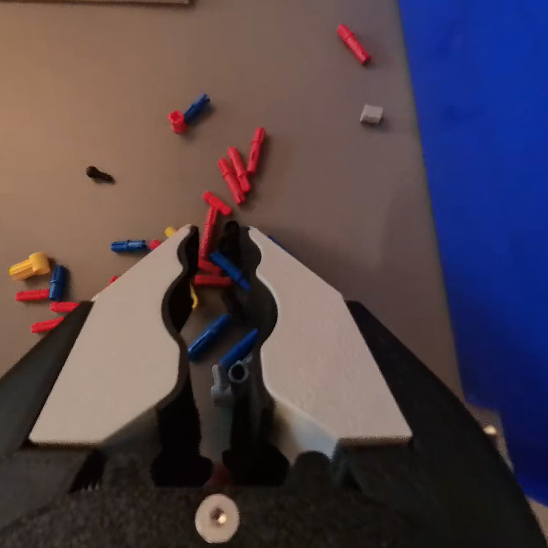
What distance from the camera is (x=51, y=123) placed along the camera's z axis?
17.0cm

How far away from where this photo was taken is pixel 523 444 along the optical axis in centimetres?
11.1

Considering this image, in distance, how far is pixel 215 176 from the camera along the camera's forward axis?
0.551 ft

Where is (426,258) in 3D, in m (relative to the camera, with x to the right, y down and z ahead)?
(0.062, -0.007, 0.163)

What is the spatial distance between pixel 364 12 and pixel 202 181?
122 millimetres

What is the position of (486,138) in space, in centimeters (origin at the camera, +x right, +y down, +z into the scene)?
(6.2, -4.1, 11.8)

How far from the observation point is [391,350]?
85 mm

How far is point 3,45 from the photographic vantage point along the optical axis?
18.0 centimetres

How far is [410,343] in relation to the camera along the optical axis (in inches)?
6.10

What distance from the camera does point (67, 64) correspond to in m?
0.179

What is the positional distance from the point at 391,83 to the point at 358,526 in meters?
0.187

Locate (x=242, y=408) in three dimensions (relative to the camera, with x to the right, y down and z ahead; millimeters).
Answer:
(-14, 53, 145)

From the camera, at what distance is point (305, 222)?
165mm

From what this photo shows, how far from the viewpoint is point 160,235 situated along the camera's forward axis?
16.0 cm
